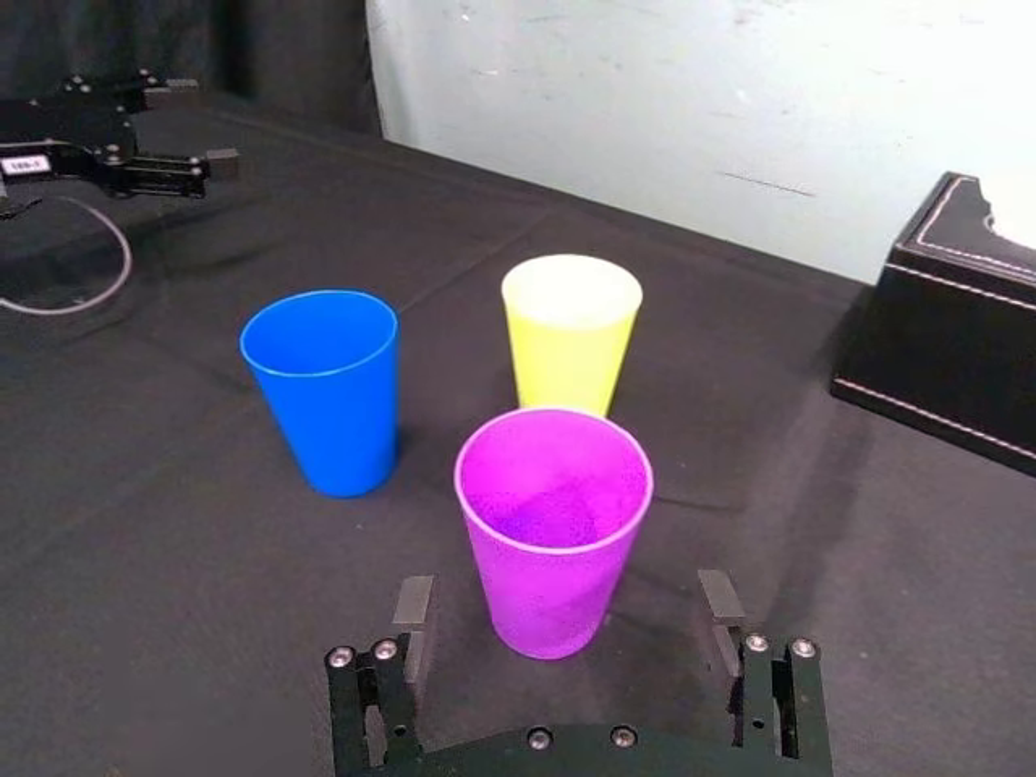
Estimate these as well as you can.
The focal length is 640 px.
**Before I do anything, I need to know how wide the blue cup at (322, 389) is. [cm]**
about 5.7 centimetres

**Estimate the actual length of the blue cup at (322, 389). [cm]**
about 9.3 centimetres

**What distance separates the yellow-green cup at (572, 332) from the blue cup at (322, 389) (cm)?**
about 10.4 centimetres

